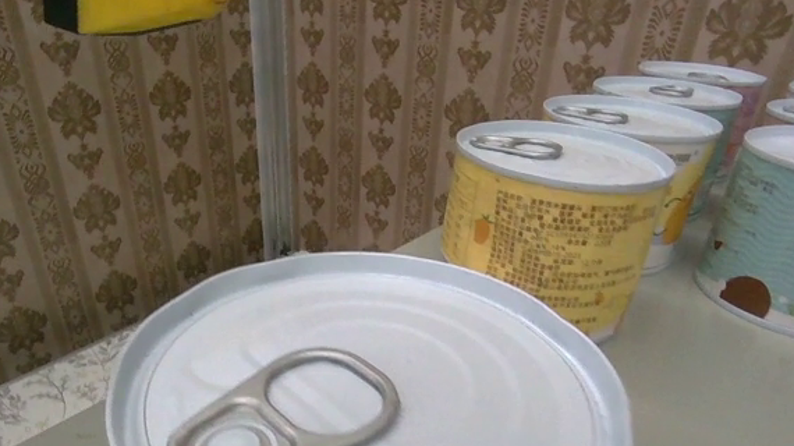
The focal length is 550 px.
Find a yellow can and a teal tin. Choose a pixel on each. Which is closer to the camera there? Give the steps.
Yellow can: at (552, 208), depth ≈ 16.7 cm
Teal tin: at (751, 271), depth ≈ 21.0 cm
Compare the depths: 16.7 < 21.0
Closer: yellow can
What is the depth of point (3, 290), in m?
0.711
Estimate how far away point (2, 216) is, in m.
0.677
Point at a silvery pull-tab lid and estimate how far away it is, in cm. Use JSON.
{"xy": [240, 445], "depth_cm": 7.0}
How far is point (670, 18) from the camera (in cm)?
54.1
